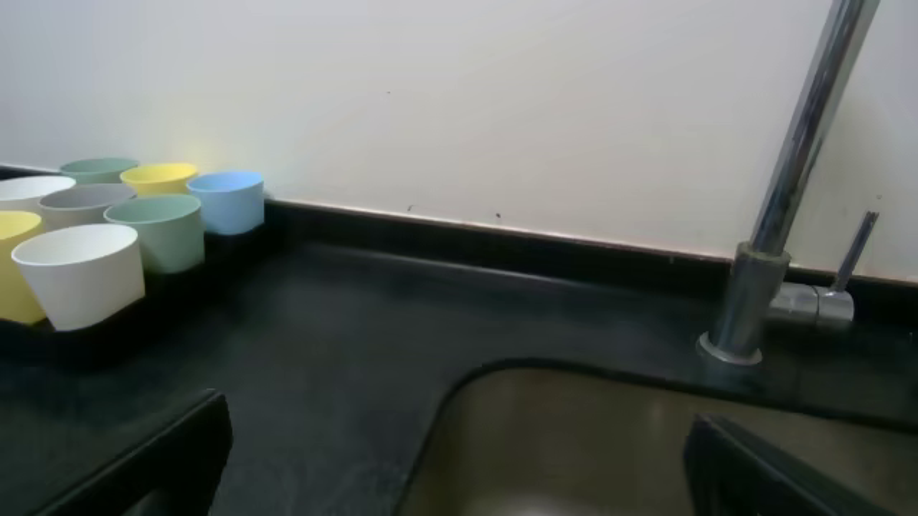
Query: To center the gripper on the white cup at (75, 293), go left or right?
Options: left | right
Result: left
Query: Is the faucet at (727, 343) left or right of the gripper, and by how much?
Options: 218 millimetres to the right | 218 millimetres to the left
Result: 218 millimetres to the right
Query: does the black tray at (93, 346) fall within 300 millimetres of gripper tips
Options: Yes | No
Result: No
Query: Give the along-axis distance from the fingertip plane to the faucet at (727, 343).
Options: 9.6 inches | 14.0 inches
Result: 9.6 inches
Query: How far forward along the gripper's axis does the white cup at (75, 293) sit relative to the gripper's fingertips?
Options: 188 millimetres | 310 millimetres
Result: 188 millimetres
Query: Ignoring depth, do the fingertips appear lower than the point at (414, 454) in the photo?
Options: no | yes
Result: no
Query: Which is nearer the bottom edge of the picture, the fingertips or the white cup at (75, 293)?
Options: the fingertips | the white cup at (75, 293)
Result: the fingertips
